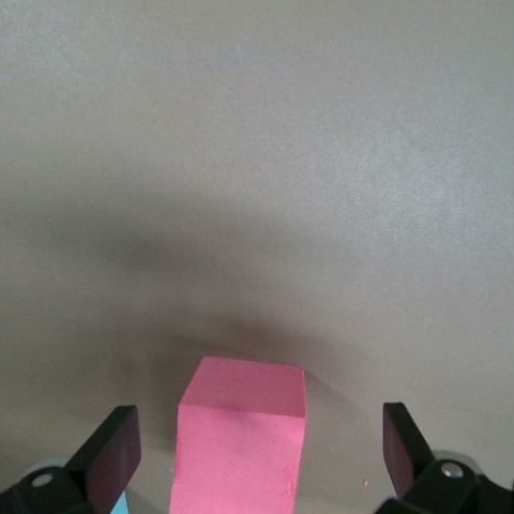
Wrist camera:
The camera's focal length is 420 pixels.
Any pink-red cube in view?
yep
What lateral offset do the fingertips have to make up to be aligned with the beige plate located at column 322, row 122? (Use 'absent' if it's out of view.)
absent
